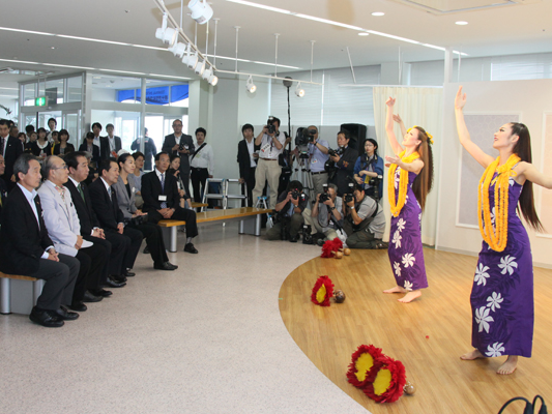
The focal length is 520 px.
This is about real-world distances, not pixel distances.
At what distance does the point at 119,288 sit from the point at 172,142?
16.6 ft

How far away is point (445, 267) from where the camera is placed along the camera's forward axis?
6.55 metres

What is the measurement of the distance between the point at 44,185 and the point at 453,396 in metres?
3.26

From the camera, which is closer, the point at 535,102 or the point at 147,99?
the point at 535,102

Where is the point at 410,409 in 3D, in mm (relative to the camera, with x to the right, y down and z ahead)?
(734, 1103, 2812)

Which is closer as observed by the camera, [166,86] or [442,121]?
[442,121]

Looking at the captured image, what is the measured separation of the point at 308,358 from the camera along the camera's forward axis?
3.45 m

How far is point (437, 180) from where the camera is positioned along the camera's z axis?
25.2 feet

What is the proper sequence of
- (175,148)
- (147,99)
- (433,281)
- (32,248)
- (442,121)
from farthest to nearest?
(147,99), (175,148), (442,121), (433,281), (32,248)

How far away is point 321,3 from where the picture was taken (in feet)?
18.7

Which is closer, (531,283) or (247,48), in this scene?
(531,283)

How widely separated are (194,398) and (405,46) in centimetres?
665

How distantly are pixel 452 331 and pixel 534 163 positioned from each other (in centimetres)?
376

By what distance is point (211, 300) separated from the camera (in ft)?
15.4

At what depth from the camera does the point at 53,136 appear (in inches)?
431

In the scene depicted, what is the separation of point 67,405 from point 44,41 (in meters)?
7.37

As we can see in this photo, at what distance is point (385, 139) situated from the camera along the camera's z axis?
7.95 m

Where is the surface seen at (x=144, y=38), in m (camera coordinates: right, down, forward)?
(-1.98, -2.53, 7.81)

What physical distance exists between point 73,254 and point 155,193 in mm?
2433

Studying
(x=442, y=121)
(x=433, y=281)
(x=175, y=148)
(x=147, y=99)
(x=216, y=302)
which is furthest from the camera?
(x=147, y=99)

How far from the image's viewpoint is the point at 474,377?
3.27m

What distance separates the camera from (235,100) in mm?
11125

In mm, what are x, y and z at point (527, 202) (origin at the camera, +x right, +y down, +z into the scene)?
(1672, -31, 3423)
